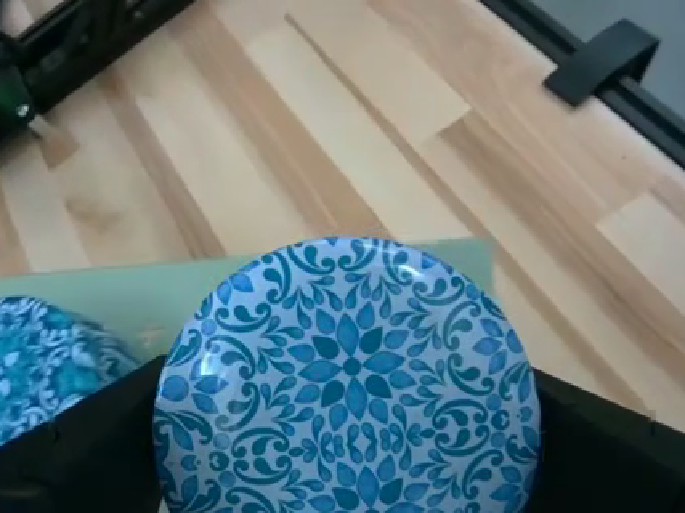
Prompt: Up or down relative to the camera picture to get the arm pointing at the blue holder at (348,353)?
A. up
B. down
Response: A

